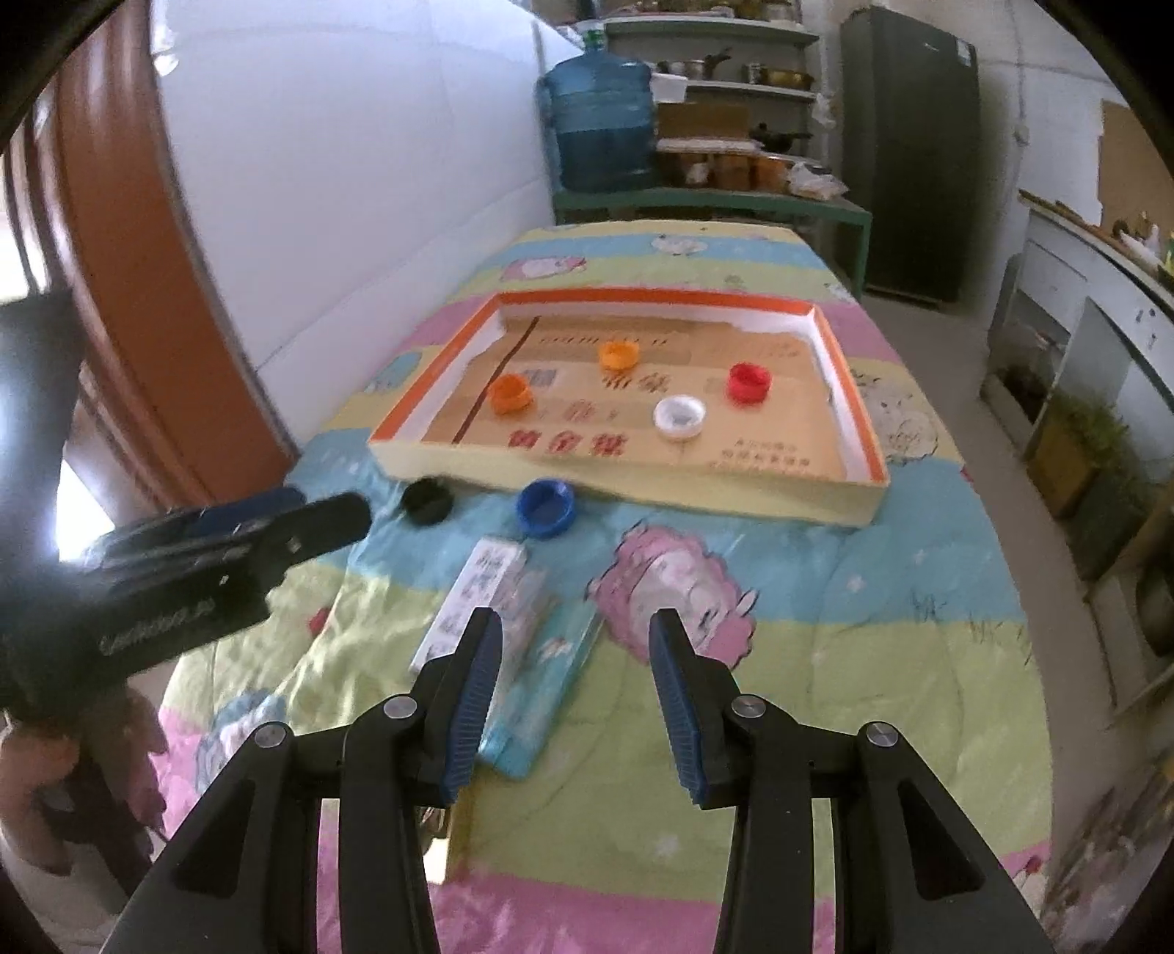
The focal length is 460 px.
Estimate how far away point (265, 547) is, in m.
0.107
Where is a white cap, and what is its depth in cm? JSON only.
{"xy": [679, 415], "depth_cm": 28.1}
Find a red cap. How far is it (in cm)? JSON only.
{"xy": [748, 382], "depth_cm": 30.2}
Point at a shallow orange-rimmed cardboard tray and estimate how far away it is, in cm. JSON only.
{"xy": [800, 455], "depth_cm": 25.6}
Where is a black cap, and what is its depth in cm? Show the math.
Location: (425, 501)
Endpoints: (408, 519), (444, 484)
Apparent size = sqrt((444 - 408)^2 + (519 - 484)^2) = 50 px
Physical size ≈ 2.9 cm
Depth = focal length * physical size / apparent size = 460 * 2.9 / 50 = 26.7 cm
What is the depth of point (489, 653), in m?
0.110
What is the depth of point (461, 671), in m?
0.092
